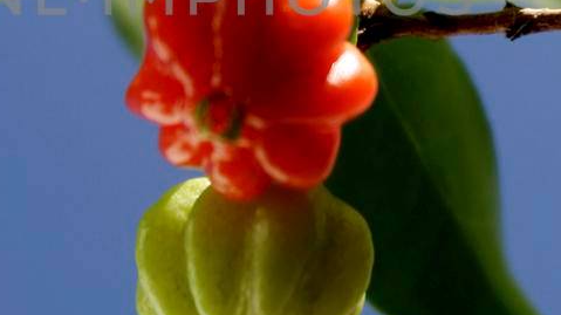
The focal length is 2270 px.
- Euclidean the spot at pixel column 399, row 158–the red pitanga fruit near column 251, row 72: 37 mm
- distance the spot at pixel column 175, row 40 to the green unripe pitanga fruit near column 251, row 279: 24 mm
- the red pitanga fruit near column 251, row 72 depth value: 206 mm
- the green unripe pitanga fruit near column 251, row 279 z-depth: 211 mm
- the spot at pixel column 399, row 158 distance to camera: 238 mm
- camera-to-spot at pixel column 238, row 232 distance: 212 mm
- the spot at pixel column 175, row 40 observed depth: 208 mm
